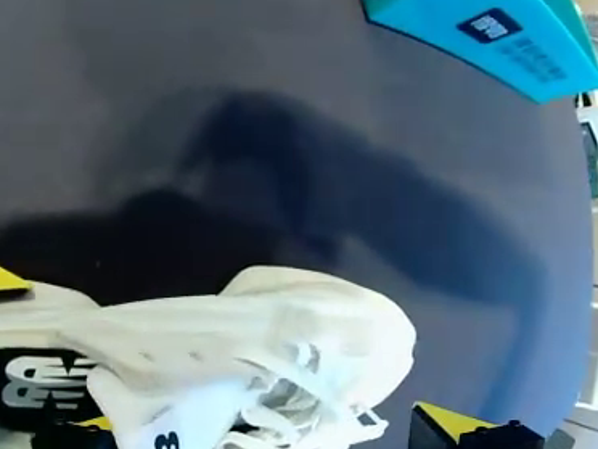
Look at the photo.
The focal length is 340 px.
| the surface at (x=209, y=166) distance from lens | 21 centimetres |
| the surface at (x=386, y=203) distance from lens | 27 centimetres |
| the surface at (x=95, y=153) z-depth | 17 centimetres |
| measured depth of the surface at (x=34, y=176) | 16 centimetres |
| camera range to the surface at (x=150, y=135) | 19 centimetres |
